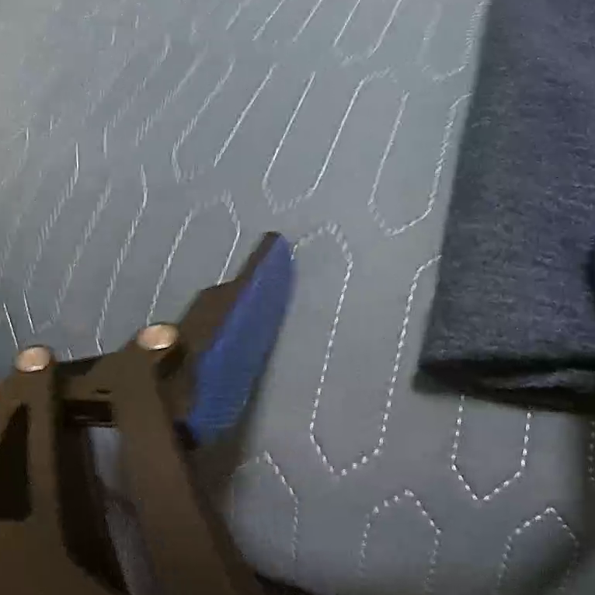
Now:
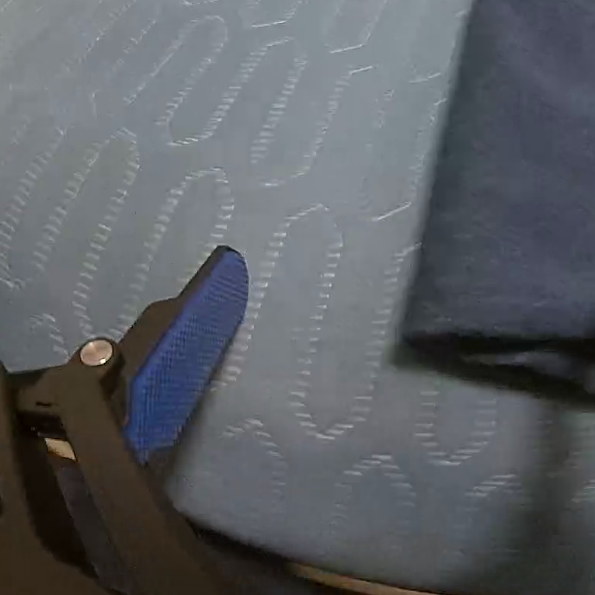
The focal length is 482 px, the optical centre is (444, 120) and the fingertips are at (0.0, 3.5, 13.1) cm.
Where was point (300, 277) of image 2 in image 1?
[311, 304]
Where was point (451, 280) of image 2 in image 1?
[466, 297]
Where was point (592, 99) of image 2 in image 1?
out of view
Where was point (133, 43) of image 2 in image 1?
[143, 84]
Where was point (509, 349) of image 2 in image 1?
[537, 369]
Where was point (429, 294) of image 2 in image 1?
[443, 316]
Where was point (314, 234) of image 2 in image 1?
[324, 257]
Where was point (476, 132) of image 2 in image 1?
[499, 125]
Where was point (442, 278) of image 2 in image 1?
[457, 296]
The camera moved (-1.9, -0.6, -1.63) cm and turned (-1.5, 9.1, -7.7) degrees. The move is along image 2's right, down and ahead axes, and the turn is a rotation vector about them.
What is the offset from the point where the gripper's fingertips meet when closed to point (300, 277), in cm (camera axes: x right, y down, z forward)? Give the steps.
Match in image 1: (311, 304)
Lens distortion: noticeable, but triangulation still works here
Corrected for the turn = (311, 304) rotated by (1.5, -9.1, 7.7) degrees = (201, 275)
Parallax in x = 201 − 300 = -99 px
Pixels from centre = 201 − 444 = -243 px
Depth = (focal length × move right − pixels from centre × move ahead) / parallax = (482 × (-1.9) − (-243) × (-1.63)) / (-99) = (-915.8 − 396.09) / (-99) = -1311.89 / (-99) = 13.3 cm
Right of the camera ≈ -4.3 cm
Down from the camera ≈ 4.6 cm
Offset = (right, down, depth) − fingertips = (-4.3, 4.6, 13.3) − (0.0, 3.5, 13.1) = (-4.3, 1.1, 0.2) cm
Between the fingers? maybe
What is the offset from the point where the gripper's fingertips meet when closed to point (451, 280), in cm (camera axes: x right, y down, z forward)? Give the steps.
Match in image 1: (466, 297)
Lens distortion: small
Corrected for the turn = (466, 297) rotated by (1.5, -9.1, 7.7) degrees = (366, 281)
Parallax in x = 366 − 451 = -85 px
Pixels from centre = 366 − 444 = -78 px
Depth = (focal length × move right − pixels from centre × move ahead) / parallax = (482 × (-1.9) − (-78) × (-1.63)) / (-85) = (-915.8 − 127.14) / (-85) = -1042.94 / (-85) = 12.3 cm
Right of the camera ≈ 0.2 cm
Down from the camera ≈ 4.2 cm
Offset = (right, down, depth) − fingertips = (0.2, 4.2, 12.3) − (0.0, 3.5, 13.1) = (0.2, 0.7, -0.8) cm
Between the fingers? yes
